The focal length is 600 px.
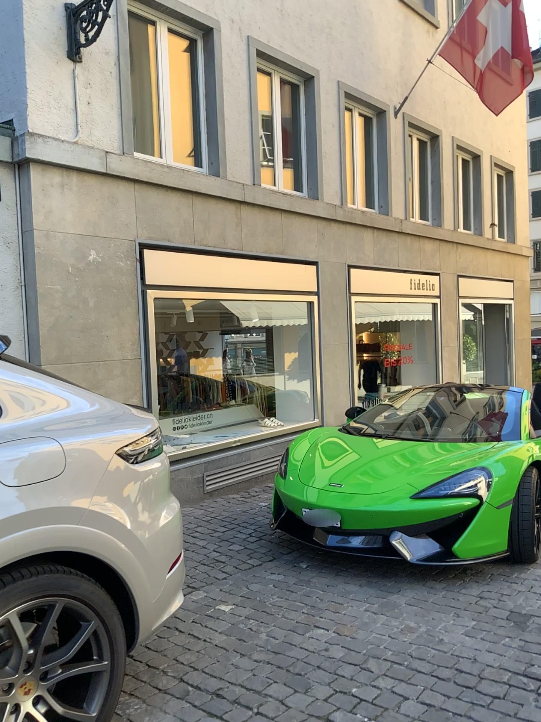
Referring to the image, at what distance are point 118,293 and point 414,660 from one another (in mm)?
3492

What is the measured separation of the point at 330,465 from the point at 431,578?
992 mm

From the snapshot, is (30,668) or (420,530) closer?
(30,668)

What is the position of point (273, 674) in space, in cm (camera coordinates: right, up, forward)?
(2, -139, 260)

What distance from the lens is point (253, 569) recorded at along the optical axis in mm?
3922

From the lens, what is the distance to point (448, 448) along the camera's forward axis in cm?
425

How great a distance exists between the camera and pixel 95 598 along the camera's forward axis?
81.1 inches

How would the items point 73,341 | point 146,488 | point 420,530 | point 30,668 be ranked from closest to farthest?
point 30,668
point 146,488
point 420,530
point 73,341

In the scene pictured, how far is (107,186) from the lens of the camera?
4.82 m

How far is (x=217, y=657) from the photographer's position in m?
2.76

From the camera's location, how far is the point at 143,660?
9.00 feet

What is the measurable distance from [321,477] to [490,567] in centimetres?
120

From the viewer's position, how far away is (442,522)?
12.3 feet

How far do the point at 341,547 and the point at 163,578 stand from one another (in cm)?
209

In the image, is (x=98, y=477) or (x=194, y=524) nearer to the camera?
(x=98, y=477)

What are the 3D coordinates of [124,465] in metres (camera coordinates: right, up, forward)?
(-0.56, -0.43, 2.30)

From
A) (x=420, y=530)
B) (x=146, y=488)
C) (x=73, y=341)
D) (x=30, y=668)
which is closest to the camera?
(x=30, y=668)

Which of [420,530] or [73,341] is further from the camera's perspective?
[73,341]

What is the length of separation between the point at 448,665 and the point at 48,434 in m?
1.95

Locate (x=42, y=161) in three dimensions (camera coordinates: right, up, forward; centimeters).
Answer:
(-169, 143, 447)

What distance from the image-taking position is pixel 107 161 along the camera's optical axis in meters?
4.74

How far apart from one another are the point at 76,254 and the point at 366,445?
269 centimetres

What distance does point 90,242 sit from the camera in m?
4.78
